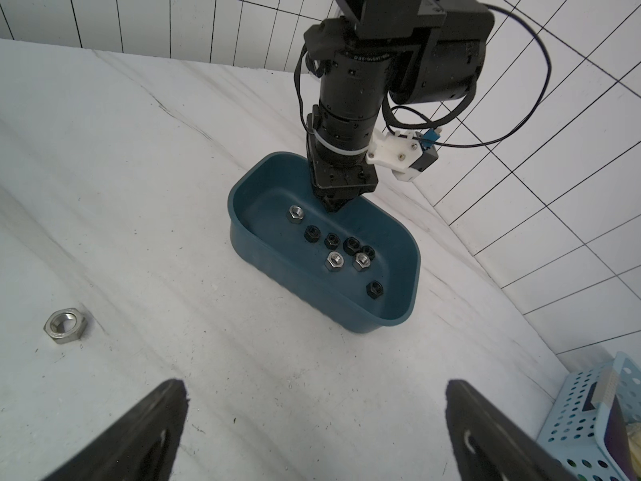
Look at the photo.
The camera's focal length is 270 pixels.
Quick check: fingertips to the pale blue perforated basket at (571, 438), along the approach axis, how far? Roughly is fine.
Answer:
13 cm
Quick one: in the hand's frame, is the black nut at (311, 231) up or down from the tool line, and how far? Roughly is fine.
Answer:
Down 8 cm
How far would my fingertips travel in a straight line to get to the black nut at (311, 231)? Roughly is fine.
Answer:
31 cm
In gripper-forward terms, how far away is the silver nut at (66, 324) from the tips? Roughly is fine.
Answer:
11 cm
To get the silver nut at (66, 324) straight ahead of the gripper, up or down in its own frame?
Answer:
Down
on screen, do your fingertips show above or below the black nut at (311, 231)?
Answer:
Below
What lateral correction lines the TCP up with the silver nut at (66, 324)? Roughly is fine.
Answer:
Left 22 cm
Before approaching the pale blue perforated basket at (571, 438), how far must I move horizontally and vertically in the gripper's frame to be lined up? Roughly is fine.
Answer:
Right 30 cm; down 25 cm
